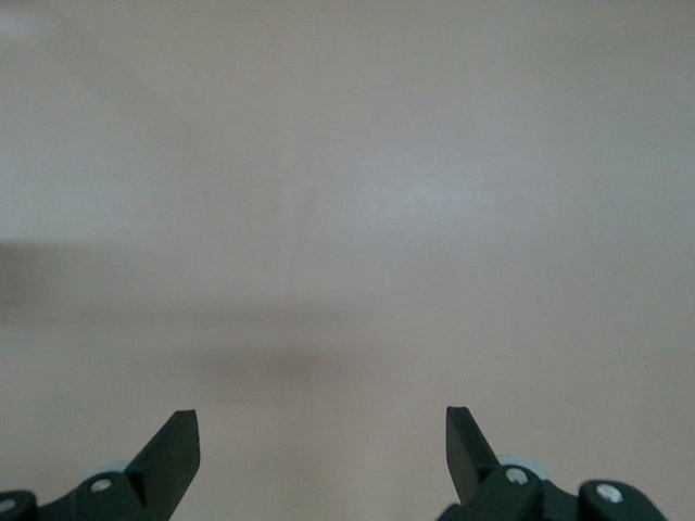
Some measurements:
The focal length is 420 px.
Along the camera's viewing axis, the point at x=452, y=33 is 64.3 cm out.
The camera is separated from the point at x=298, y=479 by 68.1 cm.
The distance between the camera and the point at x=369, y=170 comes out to 65.7 cm.
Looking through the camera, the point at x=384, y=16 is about 64.5 cm away.
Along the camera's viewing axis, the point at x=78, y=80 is 65.9 cm out.
